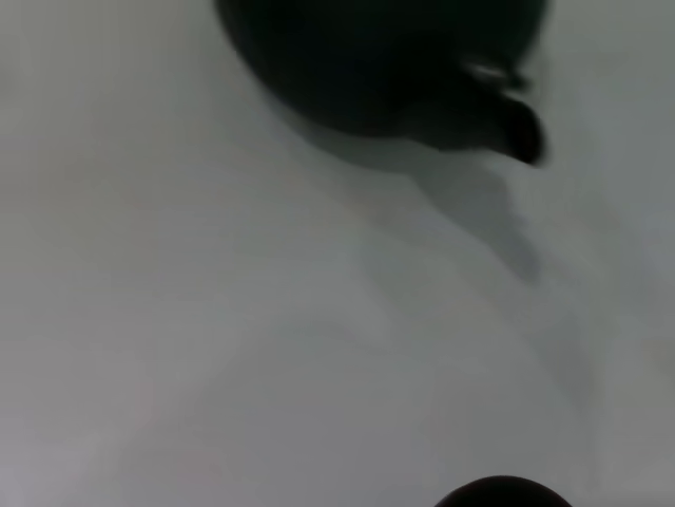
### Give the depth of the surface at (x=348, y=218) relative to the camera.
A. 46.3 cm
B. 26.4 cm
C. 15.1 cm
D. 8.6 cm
B.

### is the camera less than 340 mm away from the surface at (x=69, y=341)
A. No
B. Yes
B.

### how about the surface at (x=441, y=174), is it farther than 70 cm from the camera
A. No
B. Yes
A.

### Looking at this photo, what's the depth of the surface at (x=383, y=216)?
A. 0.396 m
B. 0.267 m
B.

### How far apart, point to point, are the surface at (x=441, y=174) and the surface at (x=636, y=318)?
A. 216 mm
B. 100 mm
B.

